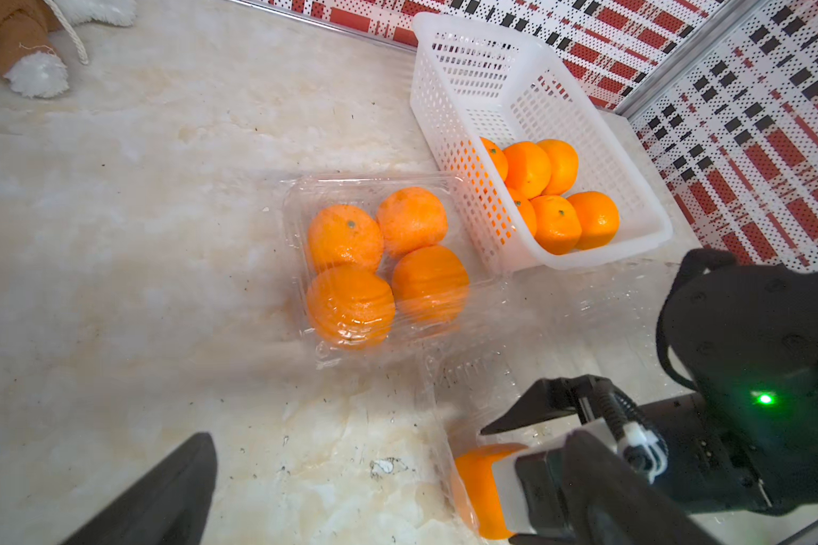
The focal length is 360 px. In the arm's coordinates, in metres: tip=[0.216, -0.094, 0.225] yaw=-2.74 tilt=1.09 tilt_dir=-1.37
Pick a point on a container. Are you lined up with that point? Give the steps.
Container: at (314, 194)
Where the gripper would land if it went straight down: (283, 484)
Error right in the image: about -0.008 m (as if seen from straight overhead; perspective puts the point's pixel right of the landing spot)
Error up in the image: about 0.252 m
Image right, in the arm's axes = (cos(yaw), sin(yaw)) = (cos(-2.74), sin(-2.74)) = (-0.920, -0.391)
Image up, in the arm's axes = (-sin(yaw), cos(yaw)) = (0.391, -0.920)
Move = error right * image right + error up * image up = -0.008 * (-0.920, -0.391) + 0.252 * (0.391, -0.920) = (0.106, -0.229) m
Goal = tip + move = (0.216, -0.094) + (0.106, -0.229) = (0.322, -0.323) m
Distance to move = sqrt(0.106^2 + (-0.229)^2) = 0.252 m
Lined up (within 0.02 m)? 0.252 >= 0.02, so no
